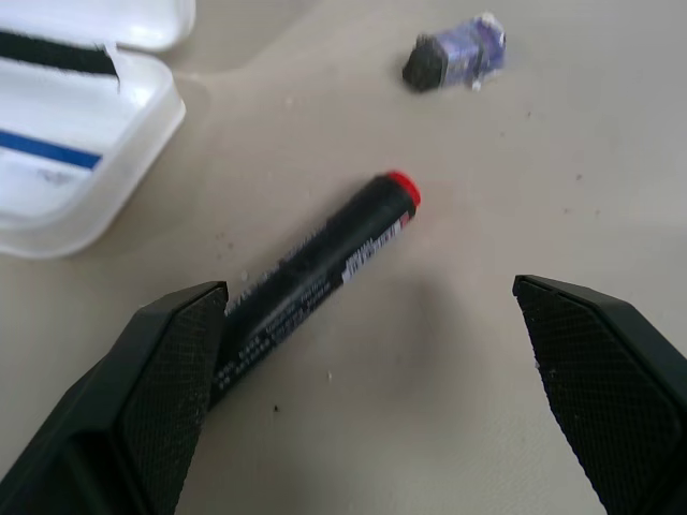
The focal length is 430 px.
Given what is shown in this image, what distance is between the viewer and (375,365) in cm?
11.8

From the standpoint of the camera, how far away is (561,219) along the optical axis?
0.142 metres

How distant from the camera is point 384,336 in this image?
0.402 ft

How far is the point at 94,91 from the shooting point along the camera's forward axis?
0.161m

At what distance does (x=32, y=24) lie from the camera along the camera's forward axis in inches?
6.15

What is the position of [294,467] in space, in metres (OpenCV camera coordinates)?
(-0.011, 0.052, 0.104)

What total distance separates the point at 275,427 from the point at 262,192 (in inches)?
3.03

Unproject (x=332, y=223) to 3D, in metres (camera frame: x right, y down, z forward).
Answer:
(-0.002, -0.010, 0.131)

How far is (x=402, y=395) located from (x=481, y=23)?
0.150 m

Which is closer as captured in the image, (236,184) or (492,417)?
(492,417)

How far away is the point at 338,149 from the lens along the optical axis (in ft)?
0.511

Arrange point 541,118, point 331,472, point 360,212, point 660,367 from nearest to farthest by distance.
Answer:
1. point 660,367
2. point 331,472
3. point 360,212
4. point 541,118

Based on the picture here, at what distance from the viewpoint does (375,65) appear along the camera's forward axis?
17.7cm

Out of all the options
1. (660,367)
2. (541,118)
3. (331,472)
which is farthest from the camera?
(541,118)

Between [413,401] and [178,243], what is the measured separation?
0.087 metres

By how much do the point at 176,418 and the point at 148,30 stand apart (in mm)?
145

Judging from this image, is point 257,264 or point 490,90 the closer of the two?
point 257,264

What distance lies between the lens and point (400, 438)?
0.107 metres

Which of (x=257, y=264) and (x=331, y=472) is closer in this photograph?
(x=331, y=472)

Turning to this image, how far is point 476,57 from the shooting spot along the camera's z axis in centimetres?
16.8

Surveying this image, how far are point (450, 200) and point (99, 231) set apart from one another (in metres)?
0.116

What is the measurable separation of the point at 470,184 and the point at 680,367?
97mm

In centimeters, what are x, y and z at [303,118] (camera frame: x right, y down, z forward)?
(-1.4, -5.3, 16.3)
